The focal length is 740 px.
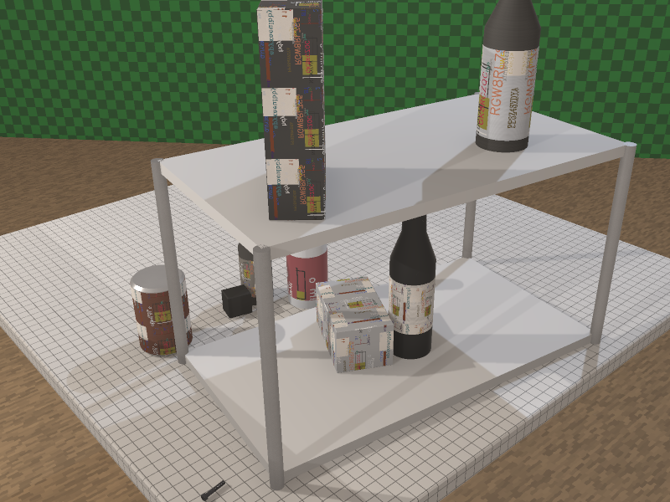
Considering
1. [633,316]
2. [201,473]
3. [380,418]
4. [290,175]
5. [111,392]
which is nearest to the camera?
[290,175]

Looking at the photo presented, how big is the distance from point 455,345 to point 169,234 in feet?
1.36

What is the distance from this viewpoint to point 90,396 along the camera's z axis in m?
0.96

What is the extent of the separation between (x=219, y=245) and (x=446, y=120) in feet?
1.68

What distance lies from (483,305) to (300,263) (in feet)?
0.93

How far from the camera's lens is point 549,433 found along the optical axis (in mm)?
2089

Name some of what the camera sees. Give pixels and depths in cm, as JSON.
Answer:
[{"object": "bottle", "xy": [412, 290], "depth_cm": 94.9}, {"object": "block", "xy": [236, 301], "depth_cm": 111.3}, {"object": "box", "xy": [354, 325], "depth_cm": 95.8}]

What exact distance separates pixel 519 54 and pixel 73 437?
1.75m

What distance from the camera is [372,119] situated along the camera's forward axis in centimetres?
102.2

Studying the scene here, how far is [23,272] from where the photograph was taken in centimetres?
125.8

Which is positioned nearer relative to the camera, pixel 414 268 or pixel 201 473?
pixel 201 473

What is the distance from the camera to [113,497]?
1.90 m

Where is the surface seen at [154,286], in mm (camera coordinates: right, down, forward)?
(-241, 48, 992)

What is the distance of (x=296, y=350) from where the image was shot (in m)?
1.02

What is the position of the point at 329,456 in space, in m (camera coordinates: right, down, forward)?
(-0.006, 0.235, 0.849)

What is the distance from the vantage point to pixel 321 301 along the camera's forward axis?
1.03 metres

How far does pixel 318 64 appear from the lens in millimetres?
665

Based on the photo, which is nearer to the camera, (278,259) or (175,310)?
(175,310)
